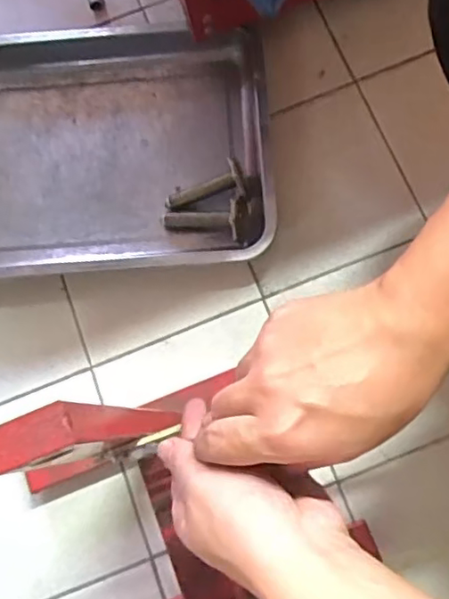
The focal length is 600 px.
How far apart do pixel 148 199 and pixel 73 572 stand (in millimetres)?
390

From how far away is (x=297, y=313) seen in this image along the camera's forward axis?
0.974 ft

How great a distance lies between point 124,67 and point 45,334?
321 mm

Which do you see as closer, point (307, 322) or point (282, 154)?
point (307, 322)

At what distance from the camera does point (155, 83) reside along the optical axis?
0.702 metres

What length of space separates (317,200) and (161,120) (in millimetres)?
203

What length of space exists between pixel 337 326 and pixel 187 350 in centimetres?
37.6

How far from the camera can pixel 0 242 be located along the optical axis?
0.667 meters

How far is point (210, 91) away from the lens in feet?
2.279

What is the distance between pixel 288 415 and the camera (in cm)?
27.4

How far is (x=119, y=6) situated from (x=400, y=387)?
619 mm

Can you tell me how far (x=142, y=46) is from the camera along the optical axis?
26.91 inches

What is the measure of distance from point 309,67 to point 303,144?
0.111m

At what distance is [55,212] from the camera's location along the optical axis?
672 mm

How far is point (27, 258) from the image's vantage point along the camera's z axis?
0.664m

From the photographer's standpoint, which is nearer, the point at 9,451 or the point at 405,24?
the point at 9,451

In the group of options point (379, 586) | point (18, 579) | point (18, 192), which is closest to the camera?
point (379, 586)

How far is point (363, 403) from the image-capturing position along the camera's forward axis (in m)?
0.272

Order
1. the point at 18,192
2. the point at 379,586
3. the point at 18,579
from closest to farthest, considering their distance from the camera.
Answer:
the point at 379,586 < the point at 18,579 < the point at 18,192

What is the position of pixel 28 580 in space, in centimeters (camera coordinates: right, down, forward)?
(-19.1, 27.3, 61.2)

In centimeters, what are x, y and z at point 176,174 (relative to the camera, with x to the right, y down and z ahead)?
(-5.4, -14.2, 67.6)

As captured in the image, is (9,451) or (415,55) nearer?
(9,451)

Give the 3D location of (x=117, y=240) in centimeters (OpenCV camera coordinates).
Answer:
(-12.0, -6.7, 67.4)
